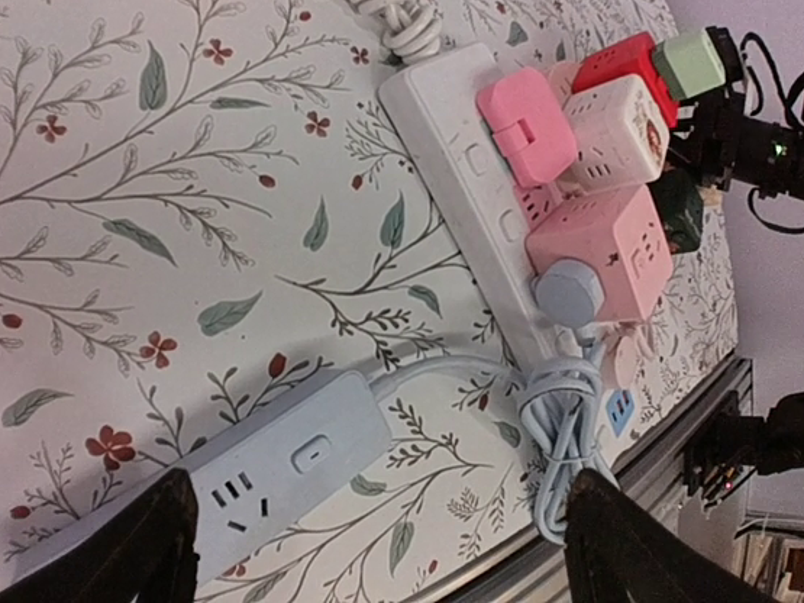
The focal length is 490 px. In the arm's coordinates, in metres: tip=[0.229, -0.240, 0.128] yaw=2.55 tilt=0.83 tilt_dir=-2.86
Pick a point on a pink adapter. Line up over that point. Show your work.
Pink adapter: pixel (609, 232)
Going straight down, the gripper lands at: (213, 410)
Error right in the image ≈ 0.164 m
Error up in the image ≈ 0.082 m
Image right, in the arm's axes = (cos(yaw), sin(yaw)) = (cos(2.55), sin(2.55)) = (-0.830, 0.558)
Image up, in the arm's axes = (-sin(yaw), cos(yaw)) = (-0.558, -0.830)
Move = error right × image right + error up × image up = 0.164 × (-0.830, 0.558) + 0.082 × (-0.558, -0.830) = (-0.182, 0.023) m
Goal = tip + move = (0.229, -0.240) + (-0.182, 0.023) = (0.047, -0.217) m
Length of the move = √((-0.182)² + 0.023²) = 0.183 m
Lined up already (within 0.02 m)? 0.183 ≥ 0.02, so no
